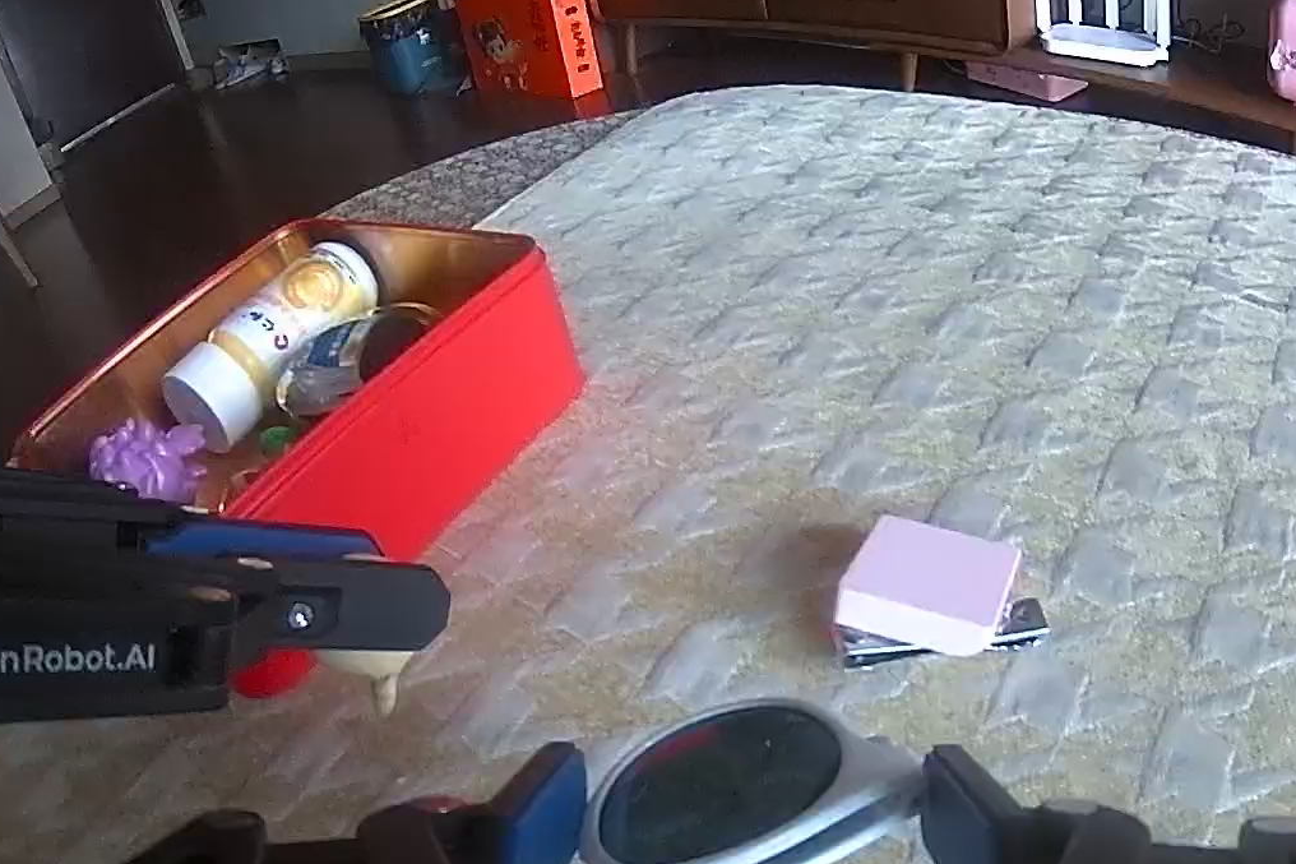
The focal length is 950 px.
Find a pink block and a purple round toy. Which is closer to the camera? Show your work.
Pink block: pixel (922, 585), depth ≈ 24.1 cm
Purple round toy: pixel (143, 458), depth ≈ 30.1 cm
Compare the depths: 24.1 < 30.1
Closer: pink block
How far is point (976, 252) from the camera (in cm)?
39.5
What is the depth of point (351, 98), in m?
2.773
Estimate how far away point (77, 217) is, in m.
2.780
